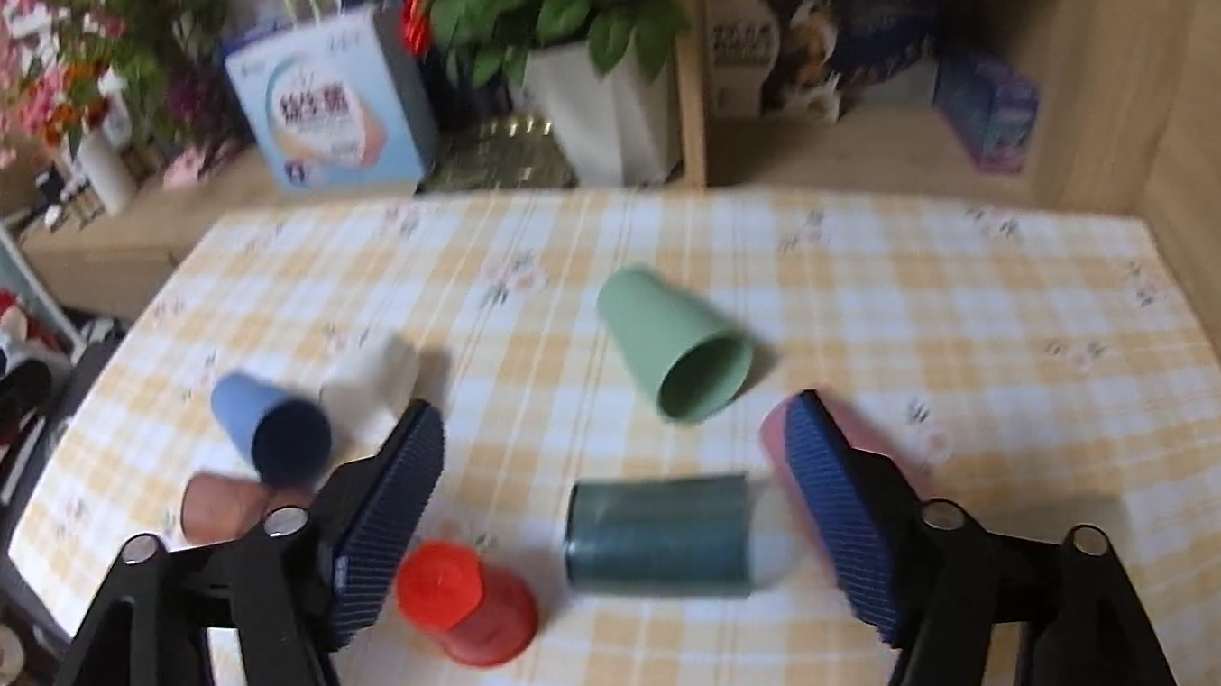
How big is the green cup at pixel (675, 335) along its longest side, in cm? Number only.
11.7
the green cup at pixel (675, 335), width
In cm, please. Number only.
6.5
Which is nearer to us in this shot, the pale blue box at pixel (335, 103) or the red cup at pixel (475, 608)?
red cup
